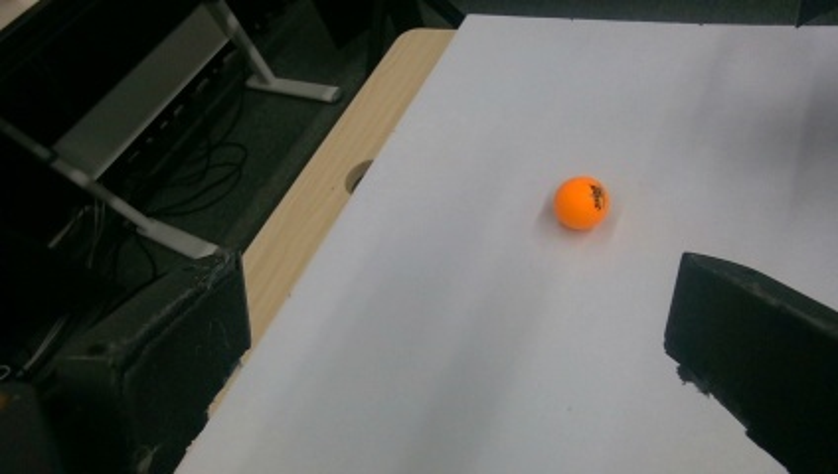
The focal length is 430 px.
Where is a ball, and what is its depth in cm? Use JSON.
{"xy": [580, 202], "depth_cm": 31.2}
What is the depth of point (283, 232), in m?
0.45
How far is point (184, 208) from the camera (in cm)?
153.4
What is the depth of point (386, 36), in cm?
157.1
